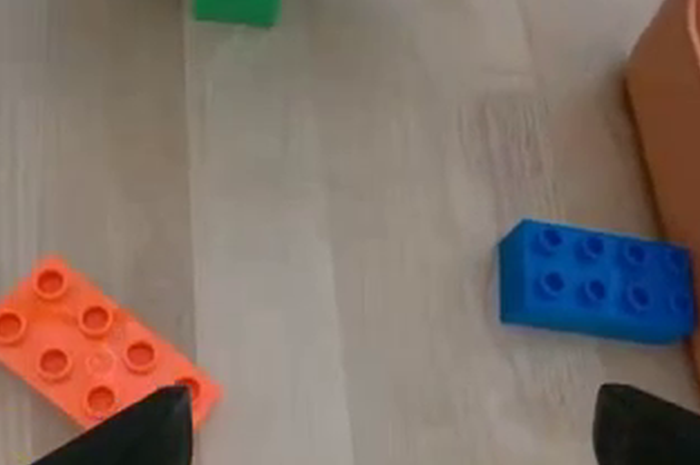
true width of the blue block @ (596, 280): 3.5cm
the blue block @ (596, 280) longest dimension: 6.6cm
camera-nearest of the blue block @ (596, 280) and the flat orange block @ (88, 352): the flat orange block
